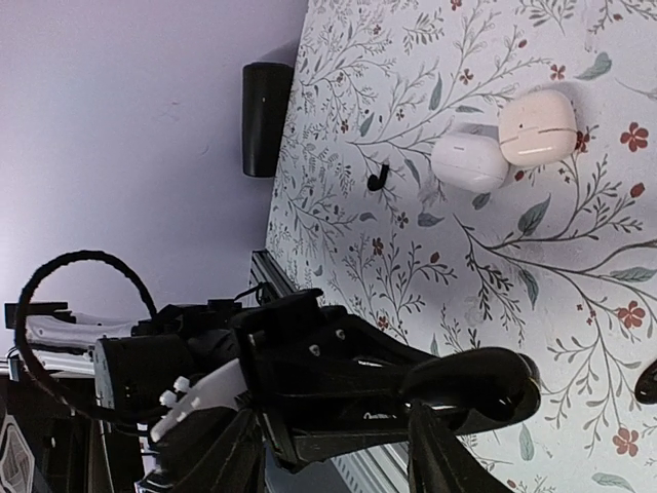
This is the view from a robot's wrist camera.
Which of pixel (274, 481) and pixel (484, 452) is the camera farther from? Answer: pixel (274, 481)
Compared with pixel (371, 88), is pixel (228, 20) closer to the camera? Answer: no
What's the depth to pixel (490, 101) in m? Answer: ~0.225 m
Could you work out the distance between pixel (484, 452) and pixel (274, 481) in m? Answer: ~0.612 m
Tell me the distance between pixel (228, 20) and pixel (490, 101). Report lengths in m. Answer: ~0.560 m
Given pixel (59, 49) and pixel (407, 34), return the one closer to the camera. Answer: pixel (407, 34)
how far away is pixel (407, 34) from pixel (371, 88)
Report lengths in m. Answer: ~0.078 m
